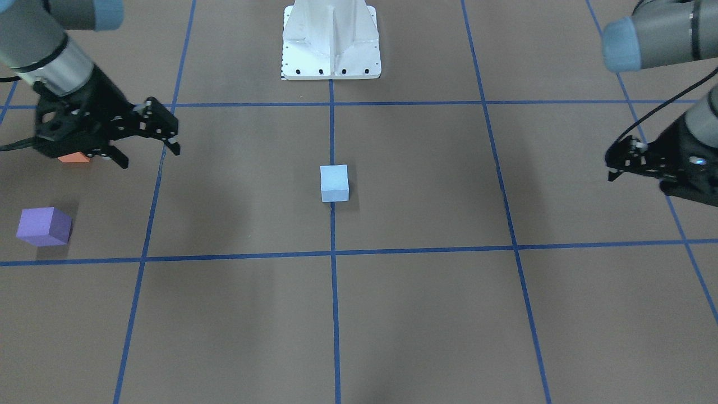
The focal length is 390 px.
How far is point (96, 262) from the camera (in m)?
0.80
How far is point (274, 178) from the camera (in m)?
0.90
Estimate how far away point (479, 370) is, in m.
0.75
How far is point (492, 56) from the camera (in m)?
1.08
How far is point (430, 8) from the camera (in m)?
1.16
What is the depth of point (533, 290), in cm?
81.7
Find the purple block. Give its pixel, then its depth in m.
(42, 226), 0.765 m
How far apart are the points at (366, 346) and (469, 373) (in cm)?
20.6
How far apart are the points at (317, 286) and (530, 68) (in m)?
0.83
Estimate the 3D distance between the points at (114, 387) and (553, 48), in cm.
134.3
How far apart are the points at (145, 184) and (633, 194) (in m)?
1.14
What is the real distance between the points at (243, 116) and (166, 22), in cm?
39.8
